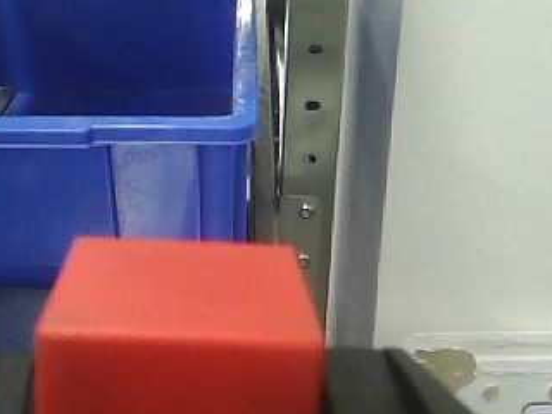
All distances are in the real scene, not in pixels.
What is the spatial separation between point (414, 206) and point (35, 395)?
783 mm

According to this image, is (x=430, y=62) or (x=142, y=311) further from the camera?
(x=430, y=62)

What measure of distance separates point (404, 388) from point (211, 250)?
0.029 m

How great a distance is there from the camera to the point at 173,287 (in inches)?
3.89

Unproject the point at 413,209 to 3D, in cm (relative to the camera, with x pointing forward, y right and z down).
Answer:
(86.0, 13.2, 0.2)

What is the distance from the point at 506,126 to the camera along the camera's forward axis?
2.729ft

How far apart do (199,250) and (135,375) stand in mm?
23

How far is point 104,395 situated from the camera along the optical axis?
0.091m

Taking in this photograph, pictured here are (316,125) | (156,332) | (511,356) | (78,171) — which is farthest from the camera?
(511,356)

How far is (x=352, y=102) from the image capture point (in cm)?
90.6

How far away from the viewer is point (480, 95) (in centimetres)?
82.1

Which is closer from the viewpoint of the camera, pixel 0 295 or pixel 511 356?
pixel 0 295

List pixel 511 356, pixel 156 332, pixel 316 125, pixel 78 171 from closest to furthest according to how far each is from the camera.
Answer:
pixel 156 332 < pixel 78 171 < pixel 316 125 < pixel 511 356

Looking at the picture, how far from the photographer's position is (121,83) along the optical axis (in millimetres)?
1004

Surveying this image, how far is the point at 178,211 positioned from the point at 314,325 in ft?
1.739

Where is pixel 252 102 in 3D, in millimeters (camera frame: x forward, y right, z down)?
(614, -17, -75)

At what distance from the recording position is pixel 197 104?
0.985m

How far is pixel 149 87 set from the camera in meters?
1.007

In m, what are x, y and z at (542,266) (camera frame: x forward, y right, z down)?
(0.880, 0.256, 0.057)

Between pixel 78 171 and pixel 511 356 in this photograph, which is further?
pixel 511 356

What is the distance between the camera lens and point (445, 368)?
886 millimetres

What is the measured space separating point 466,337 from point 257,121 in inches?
15.67

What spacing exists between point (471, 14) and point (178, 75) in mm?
355
